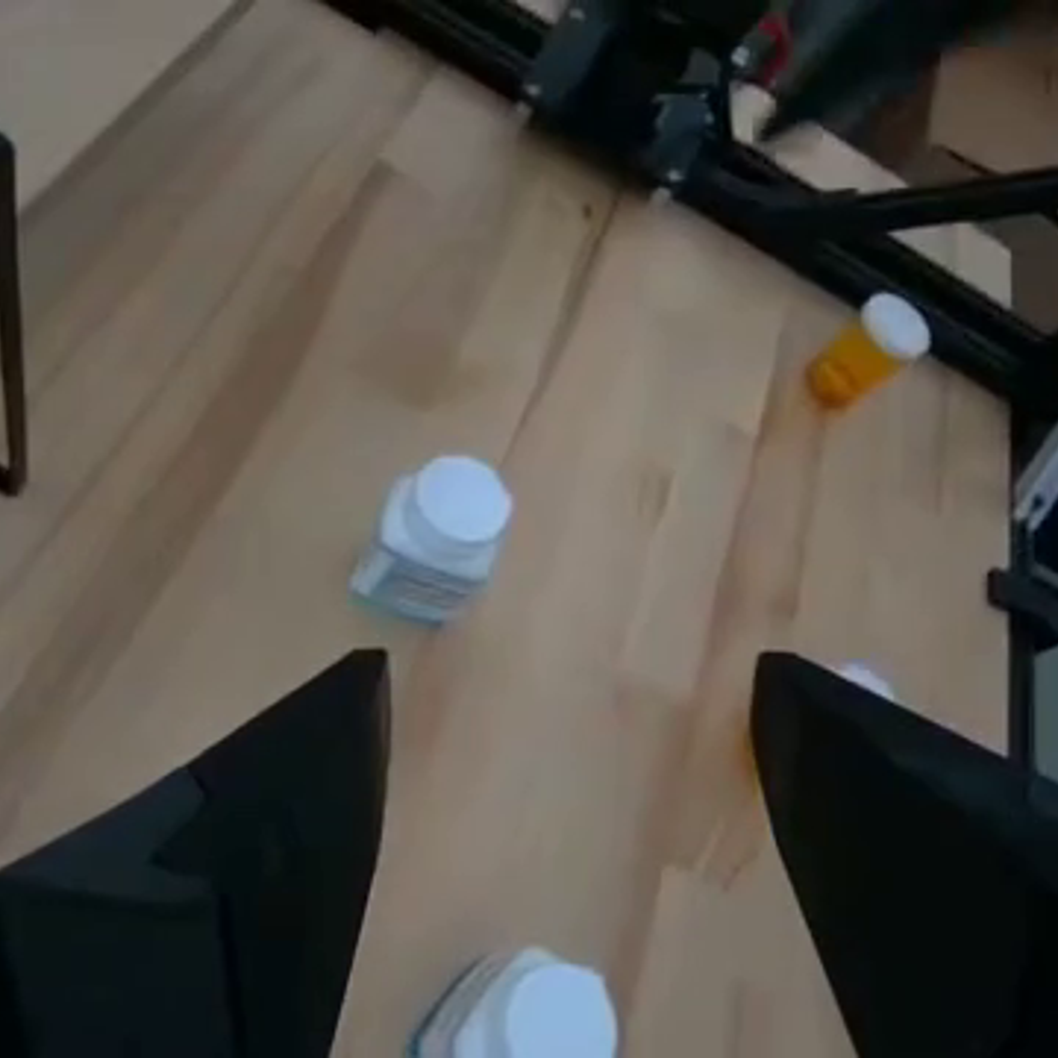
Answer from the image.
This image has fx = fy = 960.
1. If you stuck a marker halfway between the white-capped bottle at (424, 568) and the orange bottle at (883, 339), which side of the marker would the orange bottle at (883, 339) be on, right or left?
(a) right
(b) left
(a) right
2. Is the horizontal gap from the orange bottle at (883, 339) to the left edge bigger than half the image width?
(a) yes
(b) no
(a) yes
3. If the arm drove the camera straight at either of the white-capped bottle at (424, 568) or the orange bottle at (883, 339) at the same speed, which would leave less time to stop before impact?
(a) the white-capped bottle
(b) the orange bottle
(a) the white-capped bottle
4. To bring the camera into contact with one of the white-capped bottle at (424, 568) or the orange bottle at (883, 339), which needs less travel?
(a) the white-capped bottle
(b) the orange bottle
(a) the white-capped bottle
